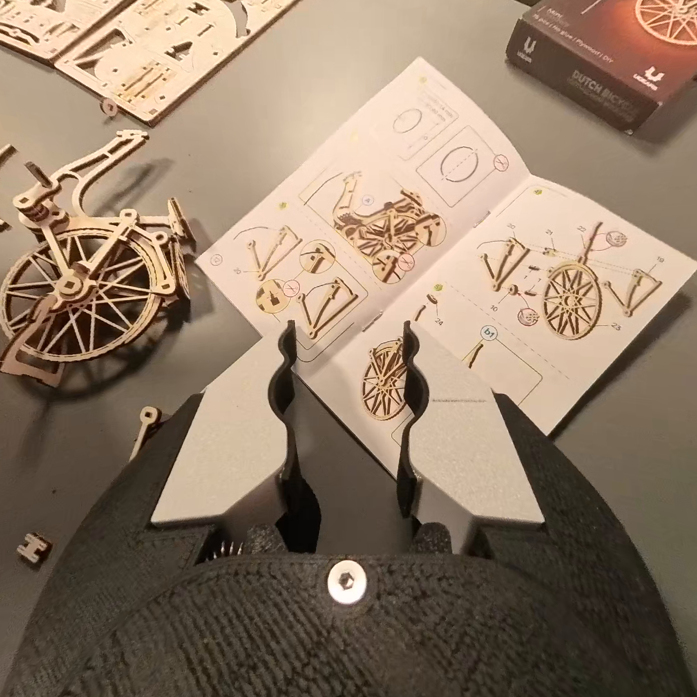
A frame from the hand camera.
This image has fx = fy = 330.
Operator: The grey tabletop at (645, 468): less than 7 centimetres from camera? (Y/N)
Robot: N.
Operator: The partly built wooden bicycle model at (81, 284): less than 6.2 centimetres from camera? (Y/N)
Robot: N.
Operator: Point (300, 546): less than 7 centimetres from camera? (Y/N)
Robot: N.
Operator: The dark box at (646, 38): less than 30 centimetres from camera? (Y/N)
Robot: Y.
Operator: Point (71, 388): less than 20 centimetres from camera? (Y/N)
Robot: Y.
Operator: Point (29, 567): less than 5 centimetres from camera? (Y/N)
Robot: N.
